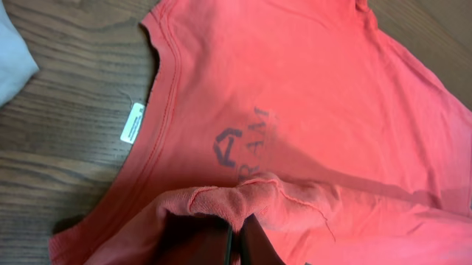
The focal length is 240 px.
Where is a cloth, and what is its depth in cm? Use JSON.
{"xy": [293, 96], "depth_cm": 27.2}
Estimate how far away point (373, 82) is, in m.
0.34
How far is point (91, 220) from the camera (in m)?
0.17
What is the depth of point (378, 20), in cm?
37.1
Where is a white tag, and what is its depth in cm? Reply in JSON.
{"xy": [135, 118], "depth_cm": 19.2}
